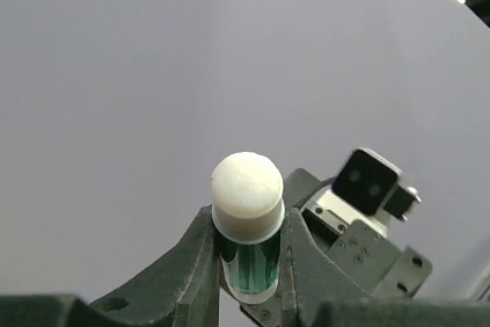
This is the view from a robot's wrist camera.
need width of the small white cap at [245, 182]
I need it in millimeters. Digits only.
17
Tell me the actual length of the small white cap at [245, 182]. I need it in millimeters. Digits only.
25
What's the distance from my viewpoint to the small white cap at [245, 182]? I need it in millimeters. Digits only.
114
